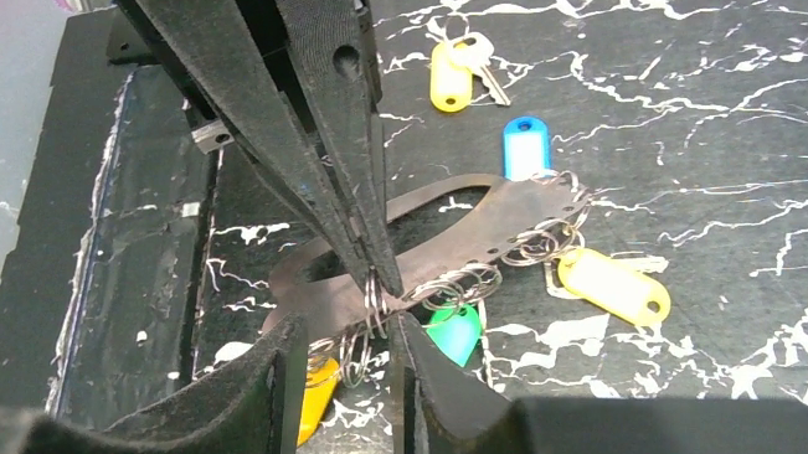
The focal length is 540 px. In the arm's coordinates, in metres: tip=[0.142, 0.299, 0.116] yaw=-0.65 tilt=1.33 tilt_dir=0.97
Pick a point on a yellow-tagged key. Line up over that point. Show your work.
Yellow-tagged key: pixel (597, 278)
Spot straight below the gripper: (397, 396)
Error right in the image ≈ 0.092 m
Error up in the image ≈ 0.045 m
Image right, in the arm's axes = (cos(yaw), sin(yaw)) = (cos(-0.65), sin(-0.65)) = (0.796, -0.605)
Image up, in the arm's axes = (-sin(yaw), cos(yaw)) = (0.605, 0.796)
Move = error right × image right + error up × image up = 0.092 × (0.796, -0.605) + 0.045 × (0.605, 0.796) = (0.100, -0.020) m
Target = tip + move = (0.142, 0.299) + (0.100, -0.020) = (0.242, 0.279) m
Length of the move = √(0.100² + (-0.020)²) = 0.102 m
Lined up already (within 0.02 m)? 0.102 ≥ 0.02, so no
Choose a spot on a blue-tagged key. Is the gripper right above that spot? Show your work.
Blue-tagged key: pixel (528, 142)
Spot straight below the gripper: (397, 396)
Error right in the image ≈ 0.071 m
Error up in the image ≈ 0.116 m
Image right, in the arm's axes = (cos(yaw), sin(yaw)) = (cos(-0.65), sin(-0.65)) = (0.796, -0.605)
Image up, in the arm's axes = (-sin(yaw), cos(yaw)) = (0.605, 0.796)
Move = error right × image right + error up × image up = 0.071 × (0.796, -0.605) + 0.116 × (0.605, 0.796) = (0.127, 0.049) m
Target = tip + move = (0.142, 0.299) + (0.127, 0.049) = (0.269, 0.348) m
Length of the move = √(0.127² + 0.049²) = 0.136 m
Lined up (within 0.02 m)? 0.136 ≥ 0.02, so no
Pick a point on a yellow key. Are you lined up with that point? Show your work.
Yellow key: pixel (451, 77)
Spot straight below the gripper: (397, 396)
Error right in the image ≈ 0.038 m
Error up in the image ≈ 0.168 m
Image right, in the arm's axes = (cos(yaw), sin(yaw)) = (cos(-0.65), sin(-0.65)) = (0.796, -0.605)
Image up, in the arm's axes = (-sin(yaw), cos(yaw)) = (0.605, 0.796)
Move = error right × image right + error up × image up = 0.038 × (0.796, -0.605) + 0.168 × (0.605, 0.796) = (0.132, 0.111) m
Target = tip + move = (0.142, 0.299) + (0.132, 0.111) = (0.274, 0.410) m
Length of the move = √(0.132² + 0.111²) = 0.172 m
Lined up (within 0.02 m)? 0.172 ≥ 0.02, so no
